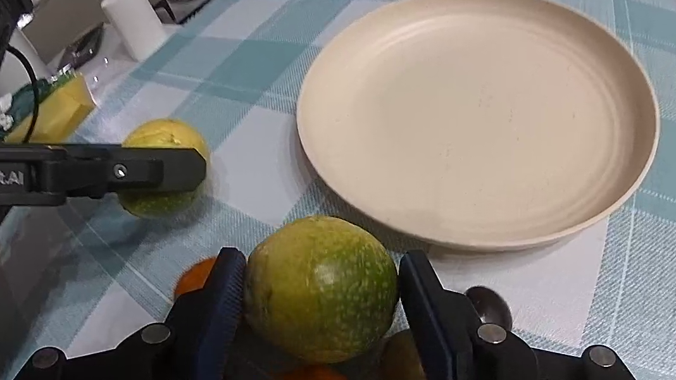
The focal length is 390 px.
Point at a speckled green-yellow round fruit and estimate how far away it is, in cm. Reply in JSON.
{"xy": [319, 282], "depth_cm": 10.2}
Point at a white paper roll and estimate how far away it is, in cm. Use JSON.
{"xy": [130, 11], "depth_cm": 54.1}
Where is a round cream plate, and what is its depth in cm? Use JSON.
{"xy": [478, 119], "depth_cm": 20.5}
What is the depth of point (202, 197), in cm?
23.0
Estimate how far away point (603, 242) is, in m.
0.143
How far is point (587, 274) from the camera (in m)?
0.137
